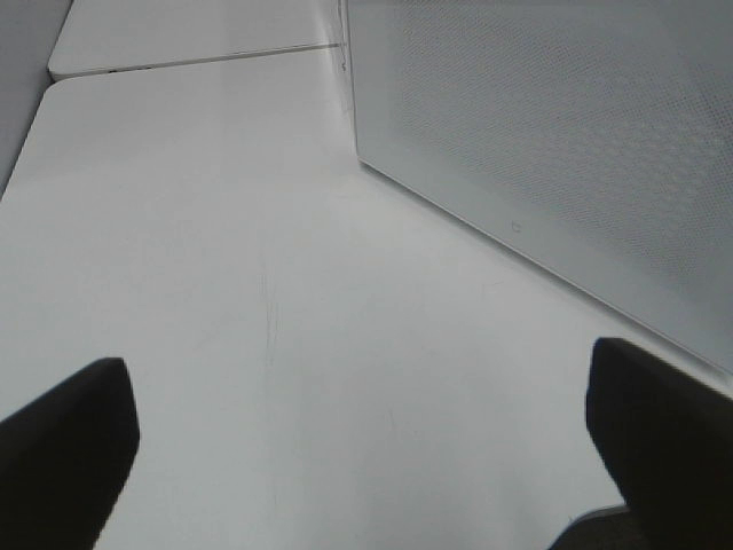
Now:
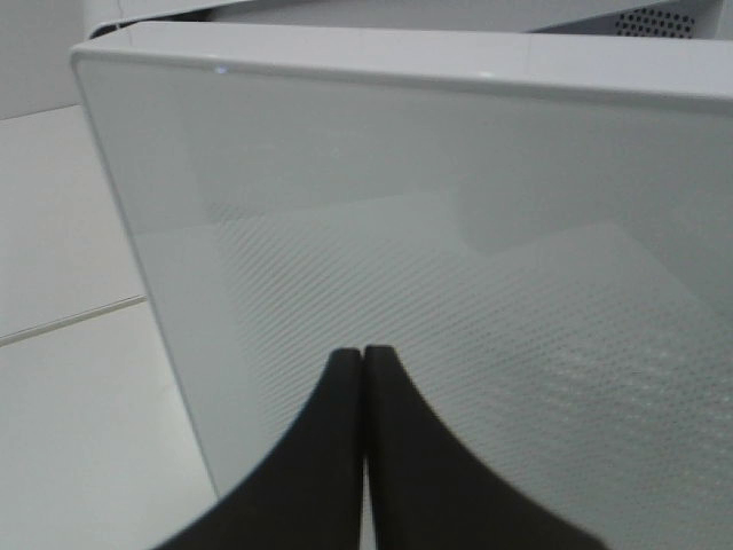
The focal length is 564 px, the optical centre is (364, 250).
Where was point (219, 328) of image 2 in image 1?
[378, 19]
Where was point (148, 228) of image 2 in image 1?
out of view
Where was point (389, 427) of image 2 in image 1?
on the gripper
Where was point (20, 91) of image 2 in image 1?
out of view
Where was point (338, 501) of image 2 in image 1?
on the gripper
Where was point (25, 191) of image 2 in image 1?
out of view
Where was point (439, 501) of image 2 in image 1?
on the gripper
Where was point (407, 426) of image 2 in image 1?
on the gripper
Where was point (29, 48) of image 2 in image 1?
out of view
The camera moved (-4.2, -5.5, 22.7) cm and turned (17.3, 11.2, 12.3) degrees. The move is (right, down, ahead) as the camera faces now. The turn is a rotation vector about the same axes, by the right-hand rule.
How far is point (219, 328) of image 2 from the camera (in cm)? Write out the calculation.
Same point in image 1: (378, 19)
Lens distortion: small
Without the rotation = (378, 19) rotated by (-17.3, -11.2, -12.3) degrees = (240, 211)
Shift in y = 211 - 328 = -117 px
Pixels from centre = 211 - 250 = -39 px
Depth = (focal length * move down - pixels from centre * move ahead) / shift = (564 * (-5.5) - (-39) * 22.7) / (-117) = (-3102 - (-885.3)) / (-117) = -2216.7 / (-117) = 18.9 cm
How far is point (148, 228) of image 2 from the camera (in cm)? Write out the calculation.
Same point in image 1: out of view, so can't triangulate
Depth by eye ≈ 18.6 cm
